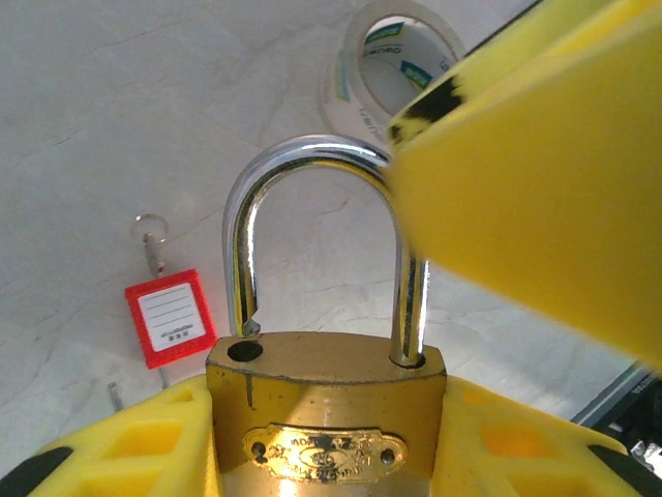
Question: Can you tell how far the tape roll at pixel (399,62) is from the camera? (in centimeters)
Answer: 31.4 centimeters.

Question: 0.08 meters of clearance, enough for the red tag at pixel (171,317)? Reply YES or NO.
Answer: YES.

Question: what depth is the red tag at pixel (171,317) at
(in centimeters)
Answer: 21.7 centimeters.

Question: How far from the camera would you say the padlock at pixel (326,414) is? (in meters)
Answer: 0.073 meters.

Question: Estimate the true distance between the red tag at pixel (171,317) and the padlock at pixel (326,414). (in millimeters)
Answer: 166 millimeters.

